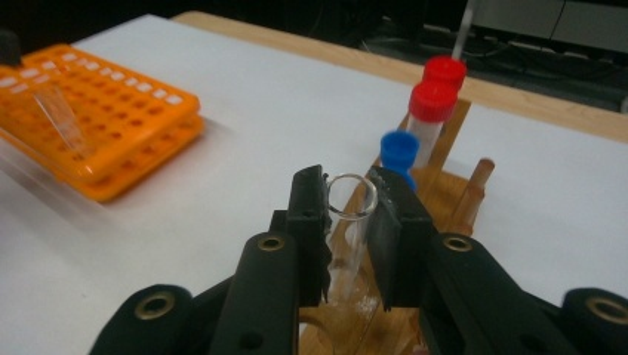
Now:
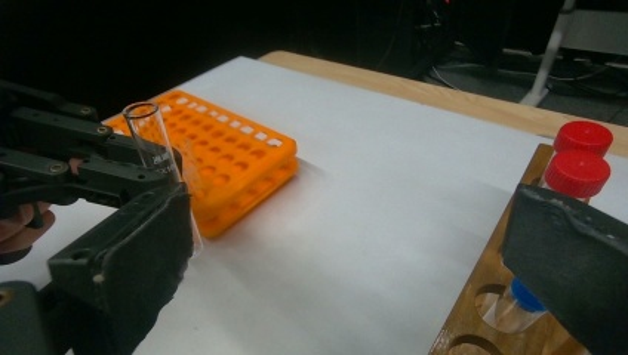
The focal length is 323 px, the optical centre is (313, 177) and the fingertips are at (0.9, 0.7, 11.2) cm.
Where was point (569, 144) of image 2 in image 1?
[430, 76]
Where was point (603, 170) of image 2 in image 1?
[450, 98]
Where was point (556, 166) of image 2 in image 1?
[417, 96]
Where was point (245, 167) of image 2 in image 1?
[139, 125]
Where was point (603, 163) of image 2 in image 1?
[452, 91]
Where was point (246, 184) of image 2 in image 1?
[139, 142]
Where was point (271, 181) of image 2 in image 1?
[173, 140]
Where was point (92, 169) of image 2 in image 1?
out of view
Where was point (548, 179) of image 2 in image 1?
[412, 109]
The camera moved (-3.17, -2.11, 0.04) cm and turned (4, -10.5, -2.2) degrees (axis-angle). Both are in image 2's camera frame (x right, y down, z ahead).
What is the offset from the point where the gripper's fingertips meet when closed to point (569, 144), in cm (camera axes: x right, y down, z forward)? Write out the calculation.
Same point in image 1: (430, 76)
Lens distortion: small
With the camera's turn undone = (430, 76) rotated by (-4, 10.5, 2.2) degrees = (503, 98)
Parallax in x = 503 - 569 = -66 px
Pixels from centre = 503 - 313 = 190 px
Depth = (focal length * move right - pixels from centre * move ahead) / parallax = (323 * (-3.17) - 190 * 0.04) / (-66) = (-1023.91 - 7.6) / (-66) = -1031.51 / (-66) = 15.6 cm
Right of the camera = (x - centre x) * depth / focal length = (569 - 313) * 15.6 / 323 = 12.4 cm
Down from the camera = (y - centre y) * depth / focal length = (144 - 177) * 15.6 / 323 = -1.6 cm
Offset = (right, down, depth) - fingertips = (12.4, -1.6, 15.6) - (0.9, 0.7, 11.2) = (11.5, -2.3, 4.4) cm
Would closing now pinch that exact spot? no
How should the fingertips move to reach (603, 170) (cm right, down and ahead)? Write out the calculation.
Same point in image 1: (450, 98)
Lens distortion: small
With the camera's turn undone = (450, 98) rotated by (-4, 10.5, 2.2) degrees = (527, 122)
Parallax in x = 527 - 603 = -76 px
Pixels from centre = 527 - 313 = 214 px
Depth = (focal length * move right - pixels from centre * move ahead) / parallax = (323 * (-3.17) - 214 * 0.04) / (-76) = (-1023.91 - 8.56) / (-76) = -1032.47 / (-76) = 13.6 cm
Right of the camera = (x - centre x) * depth / focal length = (603 - 313) * 13.6 / 323 = 12.2 cm
Down from the camera = (y - centre y) * depth / focal length = (170 - 177) * 13.6 / 323 = -0.3 cm
Offset = (right, down, depth) - fingertips = (12.2, -0.3, 13.6) - (0.9, 0.7, 11.2) = (11.3, -1.0, 2.4) cm
Would closing now pinch that exact spot? no
